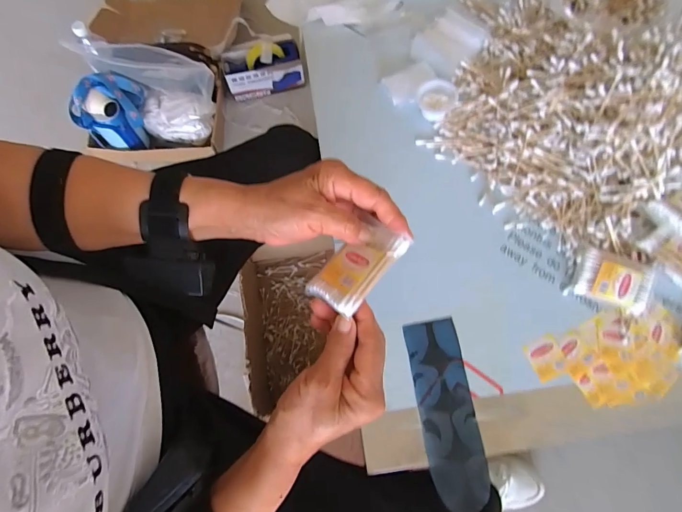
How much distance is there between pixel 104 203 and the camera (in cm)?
28.1

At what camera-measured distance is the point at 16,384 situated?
0.560 feet

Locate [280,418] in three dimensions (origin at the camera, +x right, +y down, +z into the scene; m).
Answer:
(-0.044, 0.118, 0.274)

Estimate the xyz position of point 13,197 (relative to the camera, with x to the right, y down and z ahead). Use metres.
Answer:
(-0.235, -0.042, 0.270)

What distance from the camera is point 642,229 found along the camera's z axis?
0.442 metres

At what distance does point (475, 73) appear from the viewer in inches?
20.42

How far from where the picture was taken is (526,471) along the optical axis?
0.762m

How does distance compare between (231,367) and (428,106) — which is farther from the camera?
(231,367)

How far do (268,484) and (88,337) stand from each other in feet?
0.578

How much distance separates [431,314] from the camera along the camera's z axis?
0.442m

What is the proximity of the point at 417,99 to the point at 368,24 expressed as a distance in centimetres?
15.7

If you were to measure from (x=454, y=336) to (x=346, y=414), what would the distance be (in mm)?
213

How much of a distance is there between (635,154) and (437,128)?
223mm

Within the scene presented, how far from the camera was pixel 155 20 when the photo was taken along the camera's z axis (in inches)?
46.56

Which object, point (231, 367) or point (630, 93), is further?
point (231, 367)

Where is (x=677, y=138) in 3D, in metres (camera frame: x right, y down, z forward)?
(0.379, -0.132, 0.424)

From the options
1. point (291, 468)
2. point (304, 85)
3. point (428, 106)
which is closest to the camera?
point (291, 468)

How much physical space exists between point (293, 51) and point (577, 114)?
0.779 metres

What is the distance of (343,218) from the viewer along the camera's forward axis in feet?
0.945

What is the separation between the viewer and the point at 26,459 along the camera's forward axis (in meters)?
0.168

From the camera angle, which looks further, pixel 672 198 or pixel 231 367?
pixel 231 367

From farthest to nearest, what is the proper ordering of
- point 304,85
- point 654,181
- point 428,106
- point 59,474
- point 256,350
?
point 304,85, point 256,350, point 428,106, point 654,181, point 59,474

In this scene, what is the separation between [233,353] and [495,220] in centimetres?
66.8
